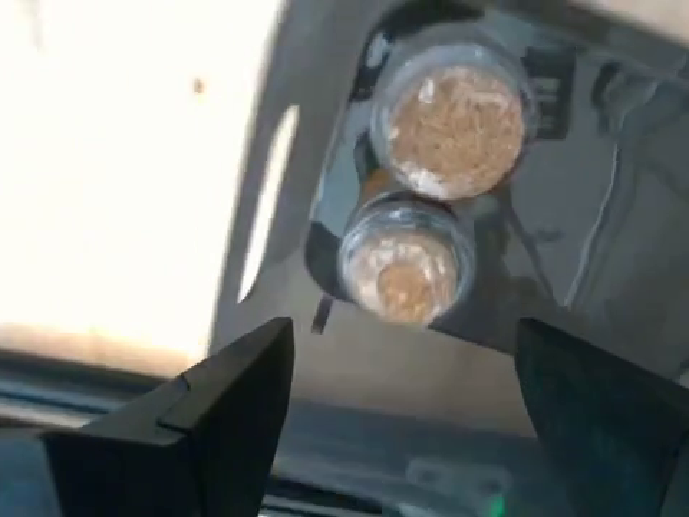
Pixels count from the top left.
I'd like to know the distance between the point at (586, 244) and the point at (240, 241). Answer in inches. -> Roughly 5.4 inches.
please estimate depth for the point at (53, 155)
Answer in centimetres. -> 18.6 centimetres.
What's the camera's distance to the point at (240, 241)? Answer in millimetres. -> That's 194 millimetres.
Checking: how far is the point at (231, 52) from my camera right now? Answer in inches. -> Maybe 6.2 inches.
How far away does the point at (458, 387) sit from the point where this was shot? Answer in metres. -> Somewhere near 0.212 metres.
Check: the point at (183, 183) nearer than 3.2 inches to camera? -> No.
